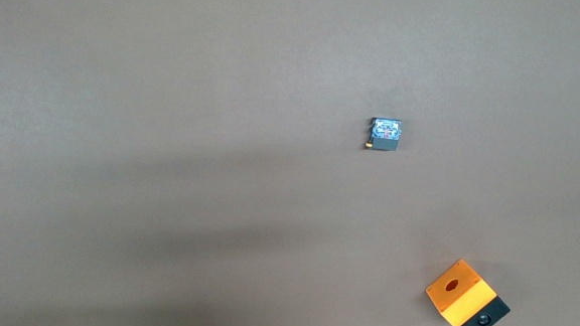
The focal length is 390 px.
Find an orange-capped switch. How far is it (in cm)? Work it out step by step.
Pixel: (461, 296)
Edge pixels: (446, 318), (485, 284)
Size in pixels = sqrt((485 - 446)^2 + (318 - 284)^2) = 52 px
Actual size: about 6.8 cm
Depth = focal length * actual size / size in pixels = 390 * 6.8 / 52 = 51.0 cm
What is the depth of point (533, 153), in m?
0.536
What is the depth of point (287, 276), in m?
0.572
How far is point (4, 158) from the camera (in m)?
0.513
